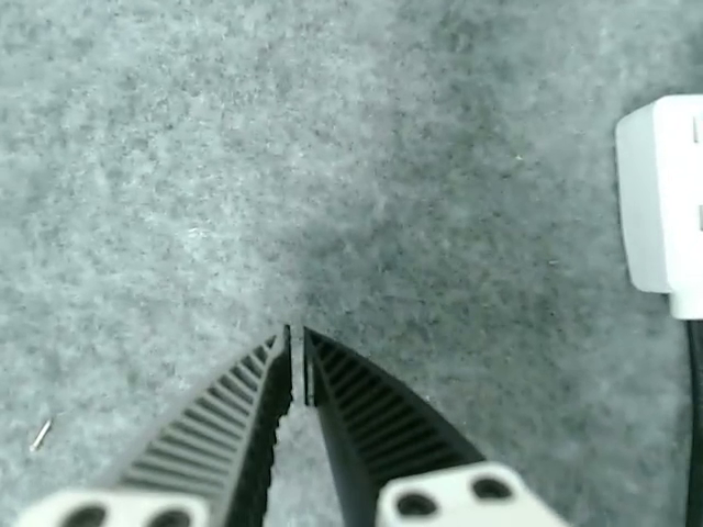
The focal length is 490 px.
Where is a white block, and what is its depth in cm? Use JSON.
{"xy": [659, 198], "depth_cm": 12.3}
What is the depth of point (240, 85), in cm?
14.6
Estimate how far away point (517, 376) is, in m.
0.14
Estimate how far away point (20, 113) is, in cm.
14.8
